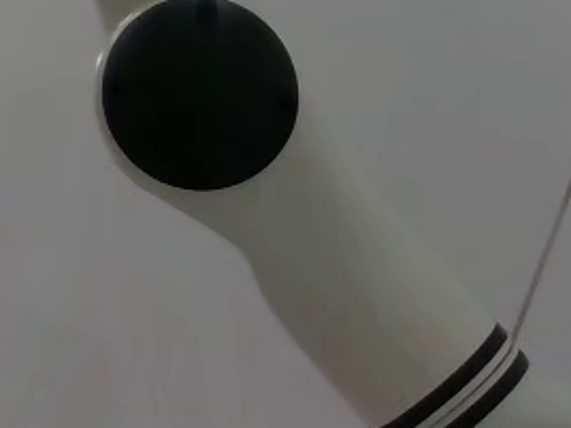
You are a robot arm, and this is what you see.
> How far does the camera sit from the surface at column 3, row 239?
Approximately 0.760 metres.
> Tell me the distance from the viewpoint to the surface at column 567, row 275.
I'd estimate 0.764 metres.
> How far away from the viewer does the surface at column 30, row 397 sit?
Around 0.750 metres.
